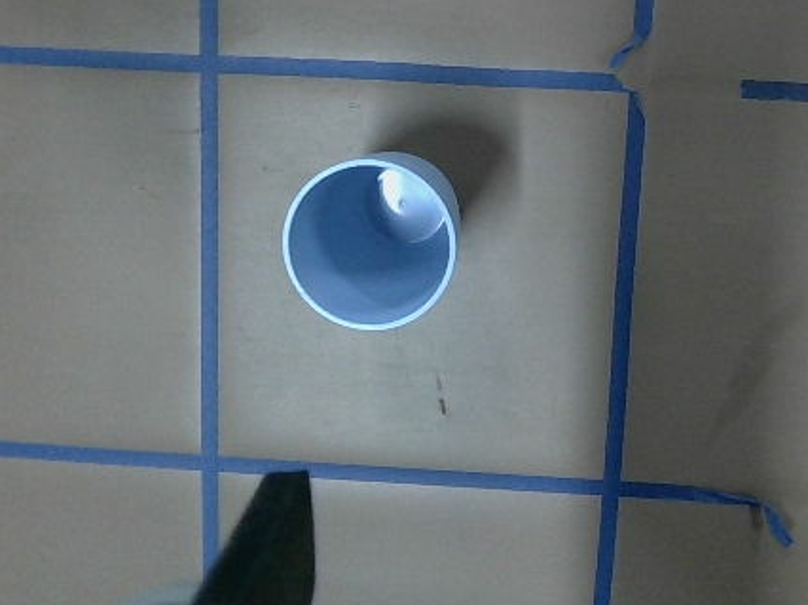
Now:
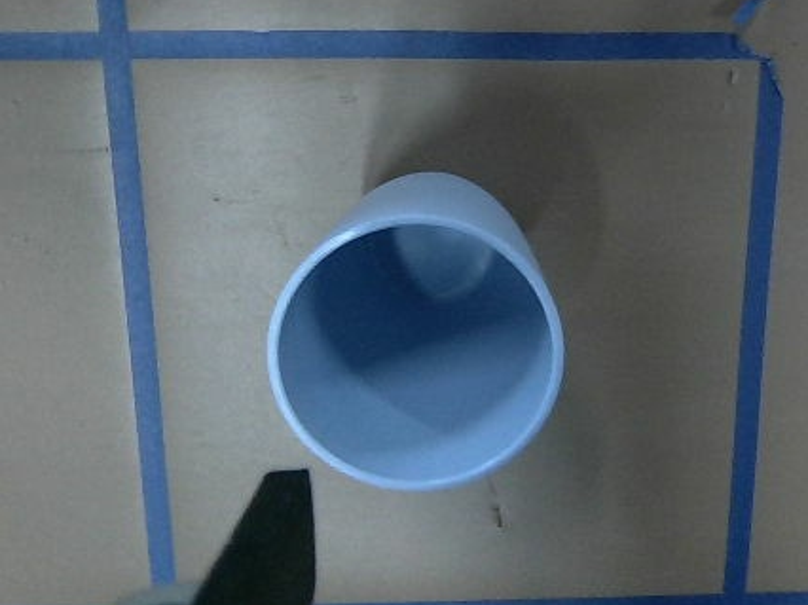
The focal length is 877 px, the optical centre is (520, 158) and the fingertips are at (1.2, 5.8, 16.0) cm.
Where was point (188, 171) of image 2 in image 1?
[248, 148]
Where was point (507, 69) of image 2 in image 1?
[459, 90]
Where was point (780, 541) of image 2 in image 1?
[646, 444]
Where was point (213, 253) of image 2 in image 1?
[260, 204]
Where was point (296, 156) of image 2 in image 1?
[318, 142]
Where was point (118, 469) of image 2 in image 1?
[186, 351]
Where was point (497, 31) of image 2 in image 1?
[454, 65]
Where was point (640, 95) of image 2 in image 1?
[548, 112]
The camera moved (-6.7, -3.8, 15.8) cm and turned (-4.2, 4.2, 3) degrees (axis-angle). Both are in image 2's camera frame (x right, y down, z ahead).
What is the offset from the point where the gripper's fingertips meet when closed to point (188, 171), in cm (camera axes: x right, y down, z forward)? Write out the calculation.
Same point in image 1: (248, 148)
Lens distortion: small
With the camera's turn undone = (248, 148) rotated by (4.2, -4.2, -3) degrees = (173, 99)
Disparity in y = 99 - 171 = -72 px
Pixels from centre = 99 - 158 = -59 px
Depth = (focal length * move down - pixels from centre * move ahead) / disparity = (877 * (-3.8) - (-59) * 15.8) / (-72) = (-3332.6 - (-932.2)) / (-72) = -2400.4 / (-72) = 33.3 cm
Right of the camera = (x - centre x) * depth / focal length = (188 - 520) * 33.3 / 877 = -12.6 cm
Down from the camera = (y - centre y) * depth / focal length = (171 - 158) * 33.3 / 877 = 0.5 cm
From the fingertips = (right, down, depth) - fingertips = (-12.6, 0.5, 33.3) - (1.2, 5.8, 16.0) = (-13.8, -5.3, 17.3) cm
Between the fingers? no
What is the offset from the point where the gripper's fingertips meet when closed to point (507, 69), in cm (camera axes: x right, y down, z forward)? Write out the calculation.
Same point in image 1: (459, 90)
Lens distortion: small
With the camera's turn undone = (459, 90) rotated by (4.2, -4.2, -3) degrees = (388, 29)
Disparity in x = 388 - 507 = -119 px
Pixels from centre = 388 - 520 = -132 px
Depth = (focal length * move right - pixels from centre * move ahead) / disparity = (877 * (-6.7) - (-132) * 15.8) / (-119) = (-5875.9 - (-2085.6)) / (-119) = -3790.3 / (-119) = 31.9 cm
Right of the camera = (x - centre x) * depth / focal length = (507 - 520) * 31.9 / 877 = -0.5 cm
Down from the camera = (y - centre y) * depth / focal length = (69 - 158) * 31.9 / 877 = -3.2 cm
From the fingertips = (right, down, depth) - fingertips = (-0.5, -3.2, 31.9) - (1.2, 5.8, 16.0) = (-1.7, -9.0, 15.9) cm
Between the fingers? no
